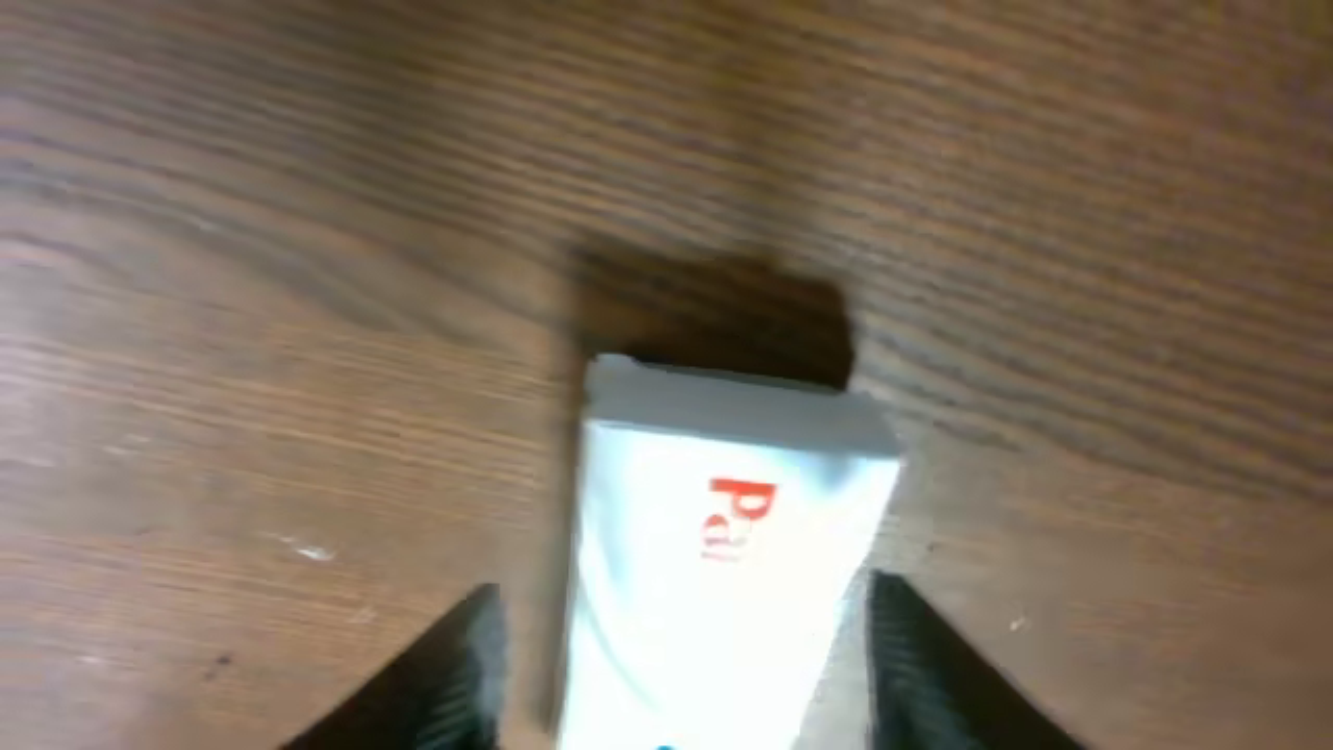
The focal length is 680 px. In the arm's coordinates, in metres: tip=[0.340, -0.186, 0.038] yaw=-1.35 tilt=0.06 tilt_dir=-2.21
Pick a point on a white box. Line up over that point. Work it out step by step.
White box: pixel (727, 544)
Where the gripper would land: (655, 537)
Offset right in the picture ≈ 0.012 m
Offset up in the picture ≈ -0.003 m
Picture right, in the arm's axes = (cos(yaw), sin(yaw)) = (cos(-1.35), sin(-1.35)) = (0.219, -0.976)
Picture up, in the arm's axes = (-sin(yaw), cos(yaw)) = (0.976, 0.219)
Move = offset right × picture right + offset up × picture up = 0.012 × (0.219, -0.976) + (-0.003) × (0.976, 0.219) = (0.000, -0.012) m
Goal = tip + move = (0.340, -0.186) + (0.000, -0.012) = (0.340, -0.198) m
Length of the move = √(0.000² + (-0.012)²) = 0.012 m
Already lined up (within 0.02 m)? 0.012 < 0.02, so yes
